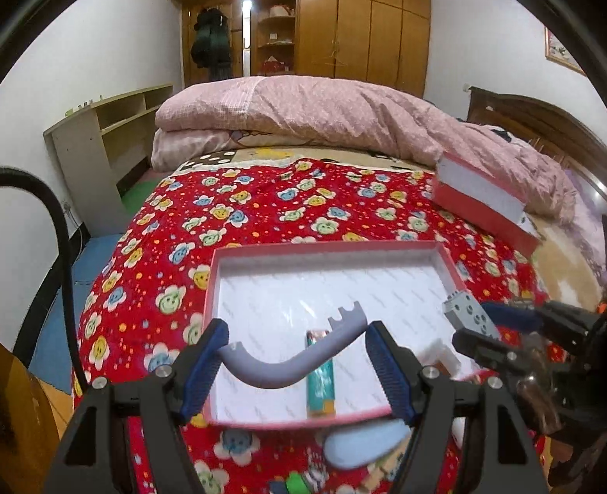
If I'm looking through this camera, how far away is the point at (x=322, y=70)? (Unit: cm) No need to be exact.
Approximately 217 cm.

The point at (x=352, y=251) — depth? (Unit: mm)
Roughly 272 mm from the viewpoint.

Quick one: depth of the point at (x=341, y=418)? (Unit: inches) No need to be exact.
Looks like 6 in.

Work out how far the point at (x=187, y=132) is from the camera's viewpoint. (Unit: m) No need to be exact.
Maybe 0.62 m.

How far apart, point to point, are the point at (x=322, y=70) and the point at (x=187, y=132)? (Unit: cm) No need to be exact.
Somewhere around 232 cm.

